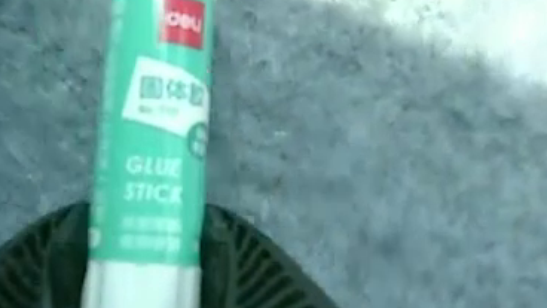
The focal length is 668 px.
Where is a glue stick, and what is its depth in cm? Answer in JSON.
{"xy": [157, 142], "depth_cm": 11.9}
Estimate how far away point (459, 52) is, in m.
0.159
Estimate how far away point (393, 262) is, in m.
0.154
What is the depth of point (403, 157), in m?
0.157
